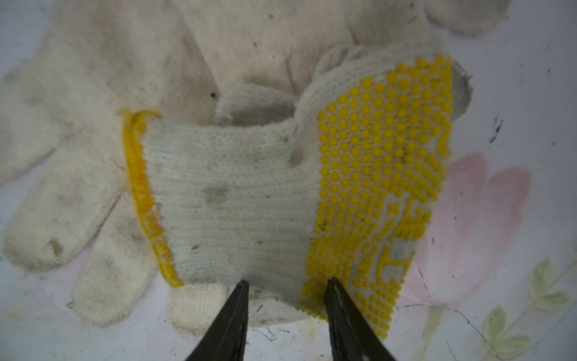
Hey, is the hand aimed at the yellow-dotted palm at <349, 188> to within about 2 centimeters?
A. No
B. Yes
A. No
